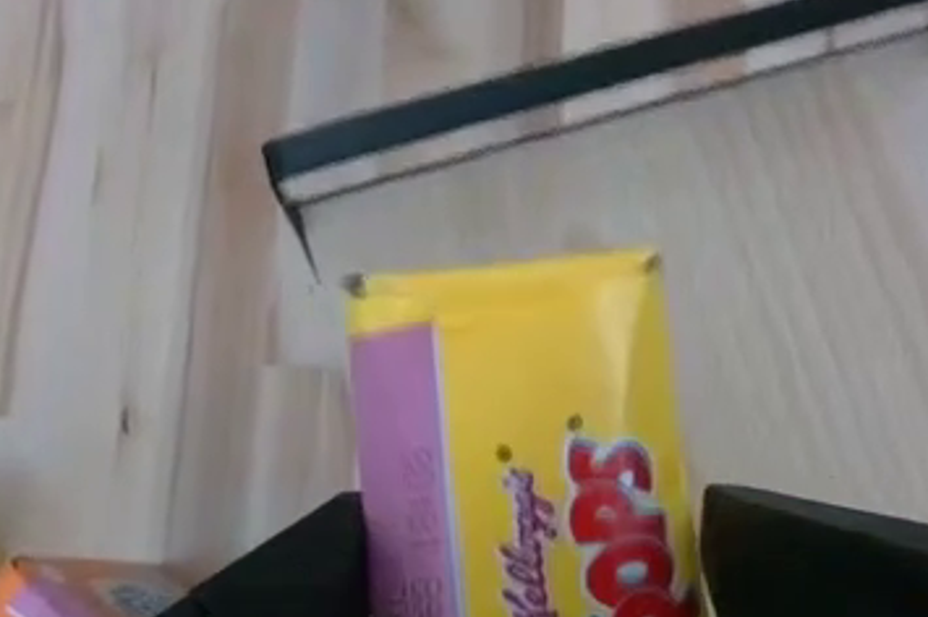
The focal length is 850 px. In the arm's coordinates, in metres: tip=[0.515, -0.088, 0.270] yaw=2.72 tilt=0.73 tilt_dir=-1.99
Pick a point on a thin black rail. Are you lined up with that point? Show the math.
Thin black rail: at (633, 66)
Going straight down, the gripper lands at: (534, 528)
Error right in the image: about 0.034 m
Error up in the image: about 0.129 m
Image right, in the arm's axes = (cos(yaw), sin(yaw)) = (cos(2.72), sin(2.72)) = (-0.912, 0.409)
Image up, in the arm's axes = (-sin(yaw), cos(yaw)) = (-0.409, -0.912)
Move = error right * image right + error up * image up = 0.034 * (-0.912, 0.409) + 0.129 * (-0.409, -0.912) = (-0.084, -0.104) m
Goal = tip + move = (0.515, -0.088) + (-0.084, -0.104) = (0.431, -0.192) m
Length of the move = sqrt((-0.084)^2 + (-0.104)^2) = 0.134 m
Lined up (within 0.02 m)? 0.134 >= 0.02, so no
